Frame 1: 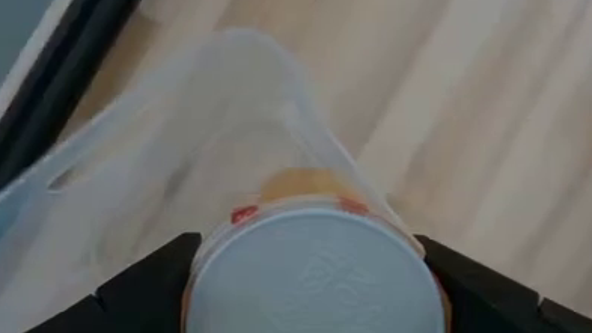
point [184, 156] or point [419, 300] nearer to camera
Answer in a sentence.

Out of point [184, 156] and point [419, 300], closest to the camera is point [419, 300].

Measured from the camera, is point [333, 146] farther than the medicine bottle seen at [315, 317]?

yes

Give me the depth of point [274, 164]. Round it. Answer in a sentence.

From the lens, point [274, 164] is about 9 inches away.

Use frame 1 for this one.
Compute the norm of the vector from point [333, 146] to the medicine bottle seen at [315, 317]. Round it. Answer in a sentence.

From point [333, 146] to the medicine bottle seen at [315, 317] it is 6 inches.

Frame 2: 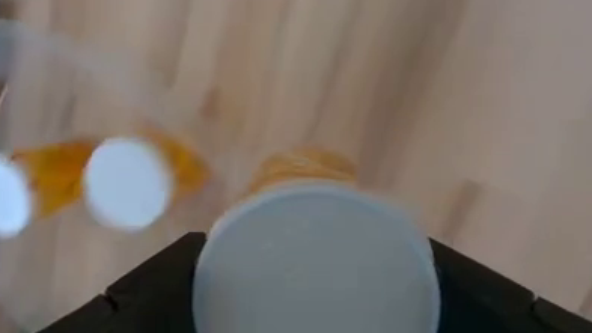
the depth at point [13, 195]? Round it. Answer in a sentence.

The range from the camera to point [13, 195] is 10 inches.

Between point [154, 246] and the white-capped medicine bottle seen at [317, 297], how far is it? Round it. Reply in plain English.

Straight-line distance, the white-capped medicine bottle seen at [317, 297] to point [154, 246]: 10 inches.

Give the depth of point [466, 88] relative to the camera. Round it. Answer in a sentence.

The camera depth at point [466, 88] is 10 inches.

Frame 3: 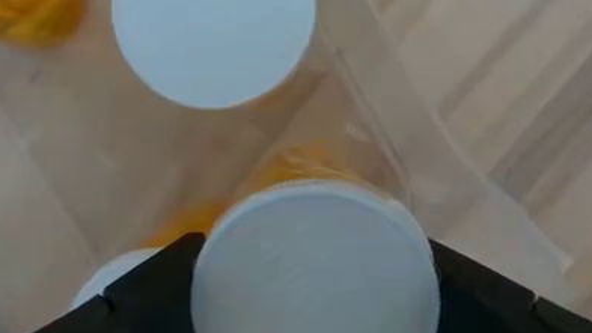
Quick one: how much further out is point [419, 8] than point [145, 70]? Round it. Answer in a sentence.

The depth of point [419, 8] minus the depth of point [145, 70] comes out to 3 inches.

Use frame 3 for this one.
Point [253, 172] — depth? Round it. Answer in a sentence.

Point [253, 172] has a depth from the camera of 7 inches.

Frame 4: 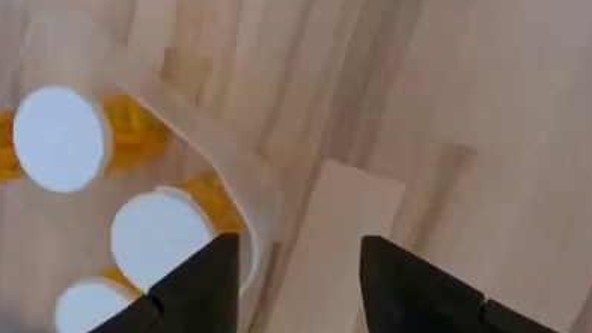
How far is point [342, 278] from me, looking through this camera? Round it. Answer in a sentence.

Relative to the camera, point [342, 278] sits at a depth of 10 inches.

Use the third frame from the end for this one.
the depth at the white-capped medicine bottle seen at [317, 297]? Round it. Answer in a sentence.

Relative to the camera, the white-capped medicine bottle seen at [317, 297] sits at a depth of 3 inches.

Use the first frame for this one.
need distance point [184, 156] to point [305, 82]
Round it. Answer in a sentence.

A string stretched from point [184, 156] to point [305, 82] would measure 3 inches.

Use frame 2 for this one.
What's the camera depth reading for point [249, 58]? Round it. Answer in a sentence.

As far as I can tell, point [249, 58] is 11 inches from the camera.

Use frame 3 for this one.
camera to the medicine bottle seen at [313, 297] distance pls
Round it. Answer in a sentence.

The z-distance from the camera to the medicine bottle seen at [313, 297] is 3 inches.

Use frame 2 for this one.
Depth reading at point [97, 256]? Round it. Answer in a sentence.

From the lens, point [97, 256] is about 13 inches away.

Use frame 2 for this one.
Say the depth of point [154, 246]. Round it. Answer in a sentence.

Along the camera's viewing axis, point [154, 246] is 12 inches out.

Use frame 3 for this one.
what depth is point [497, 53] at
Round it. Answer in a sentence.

The range from the camera to point [497, 53] is 7 inches.

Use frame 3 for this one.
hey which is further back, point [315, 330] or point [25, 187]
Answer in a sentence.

In terms of distance to the camera, between point [315, 330] and point [25, 187] the larger belongs to point [25, 187].

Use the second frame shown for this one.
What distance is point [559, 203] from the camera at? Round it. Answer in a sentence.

The camera's distance to point [559, 203] comes out to 10 inches.

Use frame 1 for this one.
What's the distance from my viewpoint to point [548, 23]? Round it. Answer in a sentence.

Seen from the camera, point [548, 23] lies at a depth of 9 inches.

